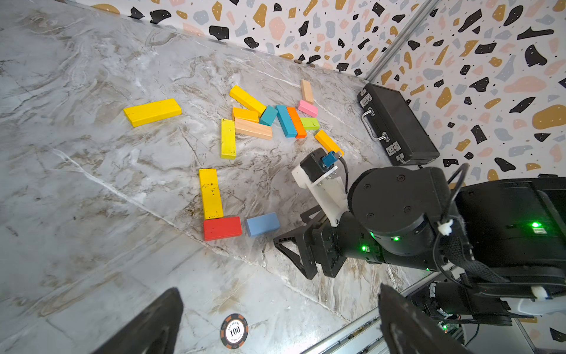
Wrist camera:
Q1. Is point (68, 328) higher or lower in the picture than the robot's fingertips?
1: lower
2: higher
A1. 1

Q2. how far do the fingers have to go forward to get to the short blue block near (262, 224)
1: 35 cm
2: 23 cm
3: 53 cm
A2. 2

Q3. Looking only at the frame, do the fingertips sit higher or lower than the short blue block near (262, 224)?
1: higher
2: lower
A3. 2

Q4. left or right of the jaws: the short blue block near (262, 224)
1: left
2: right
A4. 1

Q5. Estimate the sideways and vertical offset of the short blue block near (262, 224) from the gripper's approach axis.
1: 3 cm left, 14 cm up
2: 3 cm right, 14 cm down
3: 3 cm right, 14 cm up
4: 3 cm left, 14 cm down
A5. 4

